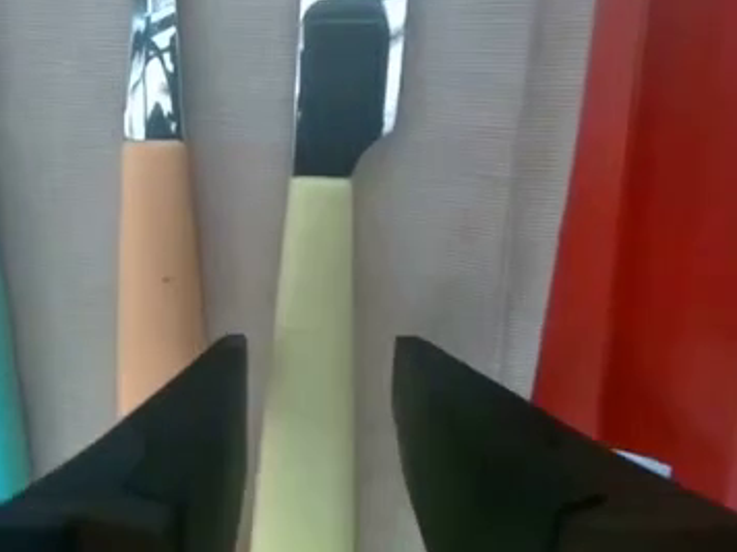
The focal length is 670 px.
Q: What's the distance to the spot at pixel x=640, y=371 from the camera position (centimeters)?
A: 11.8cm, roughly.
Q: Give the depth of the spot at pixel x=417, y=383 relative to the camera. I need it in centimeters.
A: About 8.8cm.
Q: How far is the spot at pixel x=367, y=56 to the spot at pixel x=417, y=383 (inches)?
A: My estimate is 2.0in.
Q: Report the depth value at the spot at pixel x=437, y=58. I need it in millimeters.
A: I'd say 103mm.
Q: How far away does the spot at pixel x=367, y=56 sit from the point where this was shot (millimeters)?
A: Approximately 102mm.
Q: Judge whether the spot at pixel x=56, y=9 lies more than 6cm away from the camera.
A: Yes.
